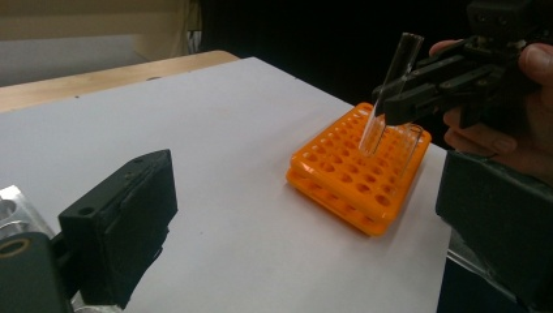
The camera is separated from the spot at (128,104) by 40 centimeters.
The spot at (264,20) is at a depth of 134 centimeters.
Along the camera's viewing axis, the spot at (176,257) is 24 centimeters out.
